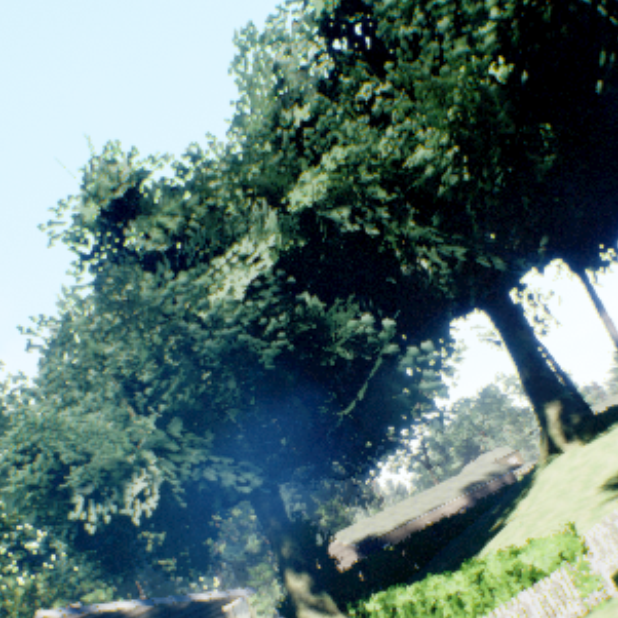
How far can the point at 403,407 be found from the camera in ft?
90.8

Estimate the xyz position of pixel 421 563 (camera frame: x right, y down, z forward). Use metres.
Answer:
(9.10, 20.51, 49.56)

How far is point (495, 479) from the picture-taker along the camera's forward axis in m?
65.2

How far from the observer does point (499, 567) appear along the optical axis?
17598 mm

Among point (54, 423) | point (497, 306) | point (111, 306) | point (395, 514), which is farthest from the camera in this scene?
point (395, 514)

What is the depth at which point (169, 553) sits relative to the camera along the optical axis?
36.1 m

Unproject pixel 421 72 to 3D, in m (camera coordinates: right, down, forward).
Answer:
(4.27, -8.39, 25.80)

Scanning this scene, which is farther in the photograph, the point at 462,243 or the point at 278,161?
the point at 462,243

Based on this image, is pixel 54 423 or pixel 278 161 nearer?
pixel 54 423

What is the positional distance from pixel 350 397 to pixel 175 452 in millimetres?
7995

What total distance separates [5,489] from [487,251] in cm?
2385

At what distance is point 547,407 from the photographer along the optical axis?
117 ft

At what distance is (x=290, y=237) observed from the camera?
86.7ft

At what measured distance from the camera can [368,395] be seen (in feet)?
88.3

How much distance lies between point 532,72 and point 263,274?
12181 millimetres

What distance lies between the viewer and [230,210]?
31.7 metres

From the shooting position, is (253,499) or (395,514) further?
(395,514)

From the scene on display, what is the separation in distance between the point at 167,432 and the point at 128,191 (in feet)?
36.6

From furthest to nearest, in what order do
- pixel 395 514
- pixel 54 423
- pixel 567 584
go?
pixel 395 514 → pixel 54 423 → pixel 567 584

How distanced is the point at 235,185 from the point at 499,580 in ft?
62.1

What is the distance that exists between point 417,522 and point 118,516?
40418 mm

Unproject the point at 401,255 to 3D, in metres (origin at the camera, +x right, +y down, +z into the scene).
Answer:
(4.51, -2.32, 32.06)

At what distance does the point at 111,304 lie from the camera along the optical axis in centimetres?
2327
